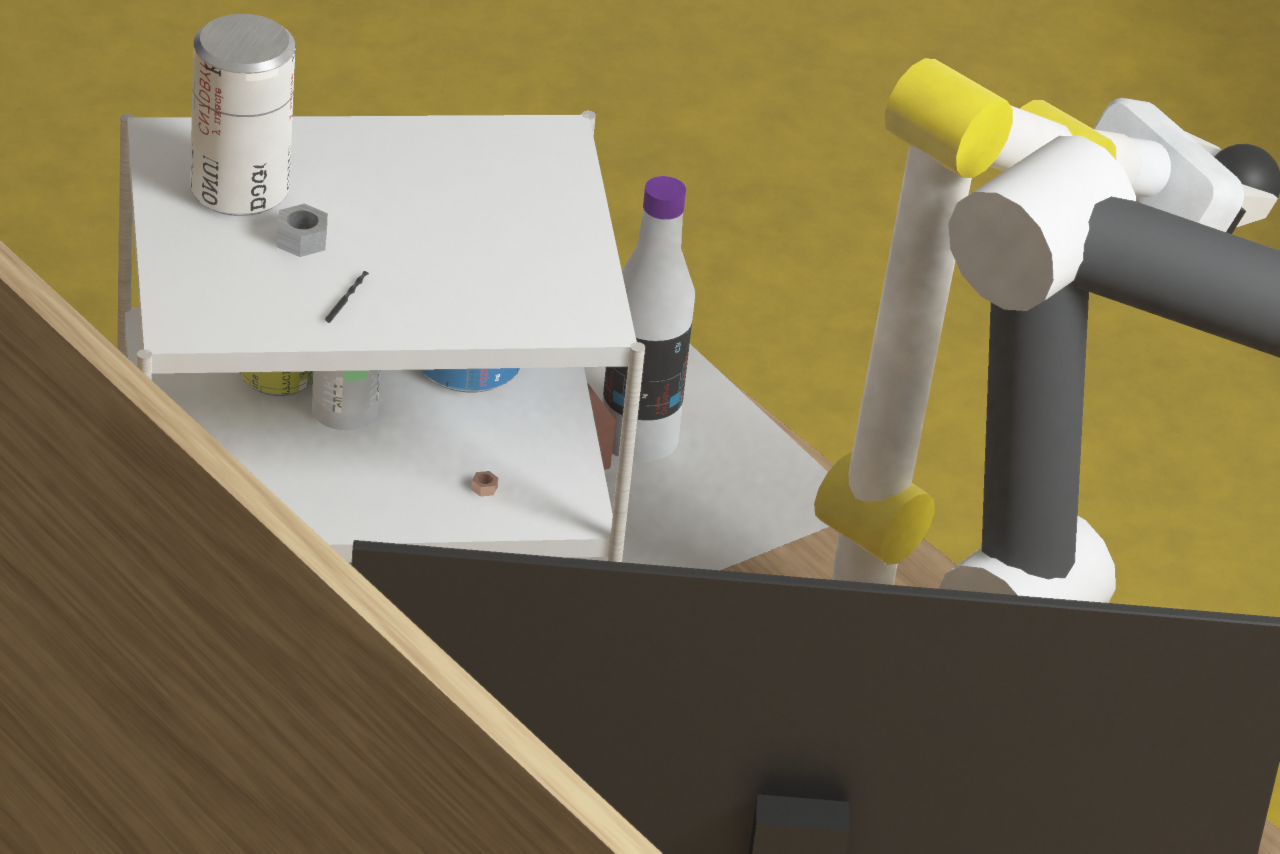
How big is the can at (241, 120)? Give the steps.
Physical size ≈ 13.4 cm
Edges: (239, 215), (245, 14)
Size in pixels = sqrt((245 - 239)^2 + (215 - 14)^2) = 201 px
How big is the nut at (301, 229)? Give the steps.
Physical size ≈ 3.2 cm
Edges: (277, 228), (326, 231)
Size in pixels = sqrt((326 - 277)^2 + (231 - 228)^2) = 49 px
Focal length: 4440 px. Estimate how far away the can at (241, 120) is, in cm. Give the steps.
Depth = focal length * physical size / size in pixels = 4440 * 13.4 / 201 = 296.0 cm
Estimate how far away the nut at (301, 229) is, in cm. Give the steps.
Depth = focal length * physical size / size in pixels = 4440 * 3.2 / 49 = 290.0 cm
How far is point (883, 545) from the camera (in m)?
3.057
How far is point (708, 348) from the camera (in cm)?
464.1
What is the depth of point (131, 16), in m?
5.030
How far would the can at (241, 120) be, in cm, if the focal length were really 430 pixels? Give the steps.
Depth = focal length * physical size / size in pixels = 430 * 13.4 / 201 = 28.7 cm
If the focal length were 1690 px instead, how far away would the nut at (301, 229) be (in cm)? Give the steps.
Depth = focal length * physical size / size in pixels = 1690 * 3.2 / 49 = 110.4 cm
